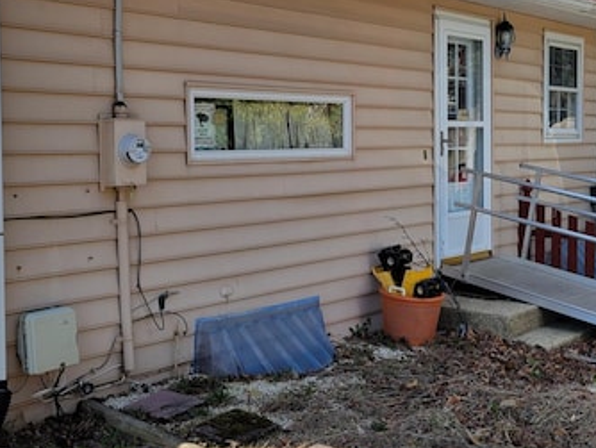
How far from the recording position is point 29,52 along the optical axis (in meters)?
3.92

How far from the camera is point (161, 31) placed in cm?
448

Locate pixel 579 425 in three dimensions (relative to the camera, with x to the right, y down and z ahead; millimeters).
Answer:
(1461, 1043, 3923)

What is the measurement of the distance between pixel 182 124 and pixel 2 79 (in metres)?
1.13

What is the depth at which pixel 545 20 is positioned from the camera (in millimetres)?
7629

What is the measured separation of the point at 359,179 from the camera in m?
5.81

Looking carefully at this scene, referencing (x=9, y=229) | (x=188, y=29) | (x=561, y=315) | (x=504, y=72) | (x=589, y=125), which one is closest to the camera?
(x=9, y=229)

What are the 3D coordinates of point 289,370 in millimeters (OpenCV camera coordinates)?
(-47, 946, 4976)

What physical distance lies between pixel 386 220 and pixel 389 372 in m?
1.53

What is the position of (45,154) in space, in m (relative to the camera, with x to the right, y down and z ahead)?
(-1.33, -0.37, 4.03)

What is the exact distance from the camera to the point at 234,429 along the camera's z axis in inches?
151

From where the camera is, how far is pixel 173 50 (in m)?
4.55

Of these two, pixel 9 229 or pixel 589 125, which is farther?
pixel 589 125

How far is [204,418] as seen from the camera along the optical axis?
4.01 meters

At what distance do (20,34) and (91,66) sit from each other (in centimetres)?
42

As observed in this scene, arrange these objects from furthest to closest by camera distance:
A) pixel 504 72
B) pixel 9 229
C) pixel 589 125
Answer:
pixel 589 125
pixel 504 72
pixel 9 229

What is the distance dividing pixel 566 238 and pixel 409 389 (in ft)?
10.5

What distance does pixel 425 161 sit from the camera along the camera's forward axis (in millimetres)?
6406

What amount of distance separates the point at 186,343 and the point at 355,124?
2.12m

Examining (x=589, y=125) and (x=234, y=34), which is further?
(x=589, y=125)

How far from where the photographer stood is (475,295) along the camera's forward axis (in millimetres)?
6411

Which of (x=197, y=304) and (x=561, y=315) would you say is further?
(x=561, y=315)

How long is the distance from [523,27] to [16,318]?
555 cm
